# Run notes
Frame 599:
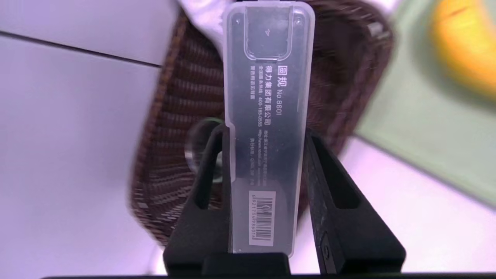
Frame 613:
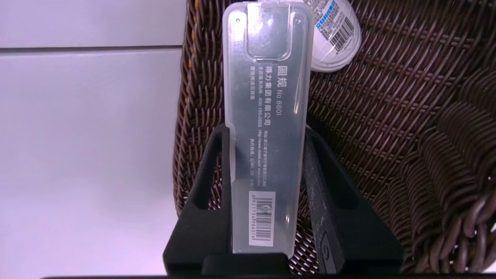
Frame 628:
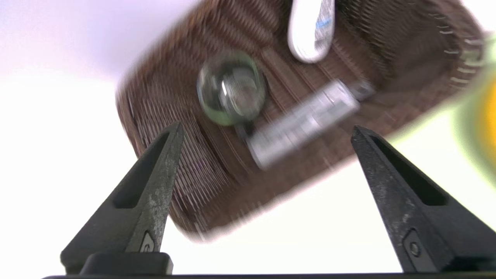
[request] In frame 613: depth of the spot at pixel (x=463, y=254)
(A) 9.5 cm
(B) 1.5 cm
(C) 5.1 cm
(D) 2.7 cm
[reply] (A)
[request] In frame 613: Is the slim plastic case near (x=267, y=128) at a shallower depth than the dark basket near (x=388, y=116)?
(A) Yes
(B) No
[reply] (A)
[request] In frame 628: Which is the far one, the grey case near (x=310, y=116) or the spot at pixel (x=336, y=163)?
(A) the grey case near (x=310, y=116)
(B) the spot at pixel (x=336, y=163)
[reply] (A)
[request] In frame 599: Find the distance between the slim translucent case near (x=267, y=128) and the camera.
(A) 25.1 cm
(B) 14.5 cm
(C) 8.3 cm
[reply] (B)
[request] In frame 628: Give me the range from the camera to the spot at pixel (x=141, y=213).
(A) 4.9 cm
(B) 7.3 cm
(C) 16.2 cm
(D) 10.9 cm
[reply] (B)
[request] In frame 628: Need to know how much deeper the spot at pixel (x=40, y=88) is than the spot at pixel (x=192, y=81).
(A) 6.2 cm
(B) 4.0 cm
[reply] (A)
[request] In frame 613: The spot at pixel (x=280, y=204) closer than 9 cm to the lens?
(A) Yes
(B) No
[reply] (B)
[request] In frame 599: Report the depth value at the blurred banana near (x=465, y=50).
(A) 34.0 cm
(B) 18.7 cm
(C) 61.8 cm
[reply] (B)
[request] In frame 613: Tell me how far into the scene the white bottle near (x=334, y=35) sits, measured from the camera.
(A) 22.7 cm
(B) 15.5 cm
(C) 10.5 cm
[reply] (B)
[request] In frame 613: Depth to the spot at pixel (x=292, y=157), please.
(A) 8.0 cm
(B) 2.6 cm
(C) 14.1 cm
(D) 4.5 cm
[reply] (C)
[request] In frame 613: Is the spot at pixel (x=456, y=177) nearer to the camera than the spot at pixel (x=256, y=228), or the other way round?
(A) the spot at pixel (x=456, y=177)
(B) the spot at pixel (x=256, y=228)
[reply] (A)
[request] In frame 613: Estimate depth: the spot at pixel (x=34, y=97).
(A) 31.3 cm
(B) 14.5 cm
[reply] (B)
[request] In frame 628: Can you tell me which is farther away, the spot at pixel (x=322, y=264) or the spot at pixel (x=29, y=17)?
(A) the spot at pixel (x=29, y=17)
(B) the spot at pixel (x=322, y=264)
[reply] (A)
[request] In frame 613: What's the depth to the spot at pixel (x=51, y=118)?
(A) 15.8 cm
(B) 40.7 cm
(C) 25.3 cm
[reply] (A)
